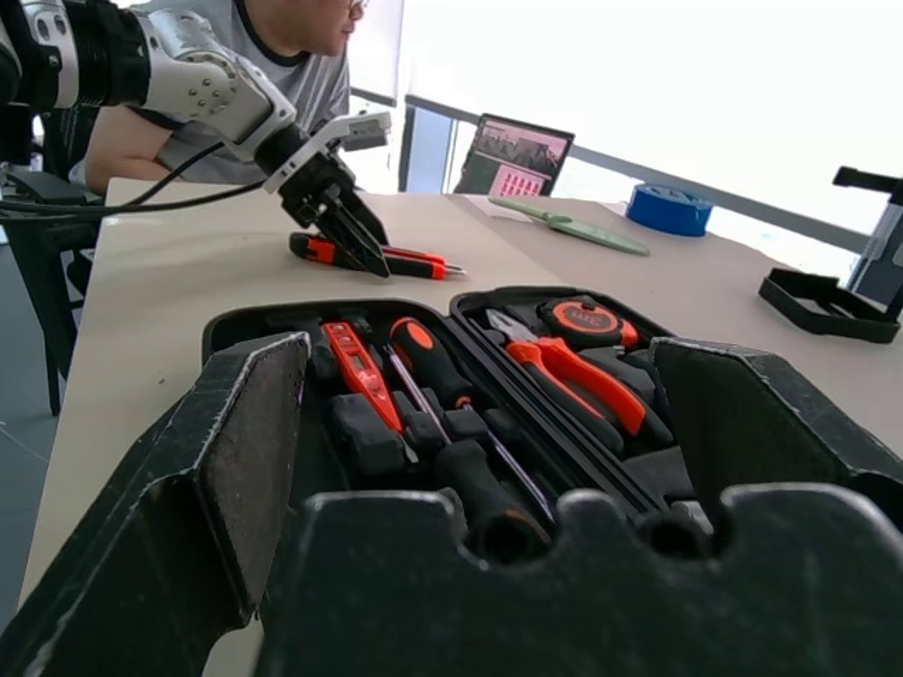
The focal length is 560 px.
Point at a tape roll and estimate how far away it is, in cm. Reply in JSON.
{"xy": [659, 208], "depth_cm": 79.1}
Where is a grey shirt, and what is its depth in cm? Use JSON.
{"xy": [312, 81], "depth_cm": 89.9}
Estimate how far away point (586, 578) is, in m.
0.05
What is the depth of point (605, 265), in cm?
62.8
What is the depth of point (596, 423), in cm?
27.1
